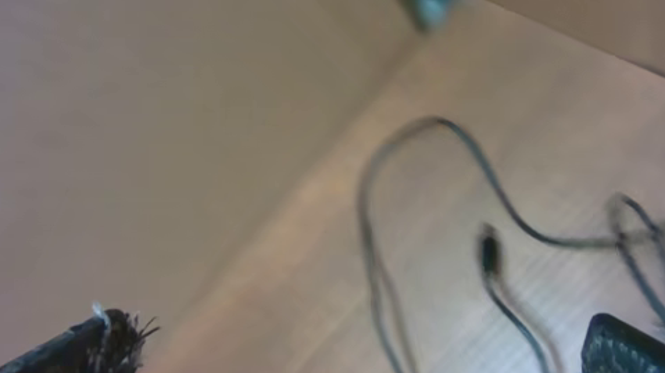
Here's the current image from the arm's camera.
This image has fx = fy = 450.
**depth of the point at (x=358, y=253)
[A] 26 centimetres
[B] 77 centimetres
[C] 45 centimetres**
C

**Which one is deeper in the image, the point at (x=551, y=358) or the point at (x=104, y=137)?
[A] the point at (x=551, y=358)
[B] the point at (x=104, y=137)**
B

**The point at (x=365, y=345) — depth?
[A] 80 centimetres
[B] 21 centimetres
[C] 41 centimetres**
C

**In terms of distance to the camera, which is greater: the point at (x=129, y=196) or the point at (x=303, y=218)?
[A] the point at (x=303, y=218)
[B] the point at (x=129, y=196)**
A

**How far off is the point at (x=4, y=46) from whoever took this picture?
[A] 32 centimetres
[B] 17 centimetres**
A

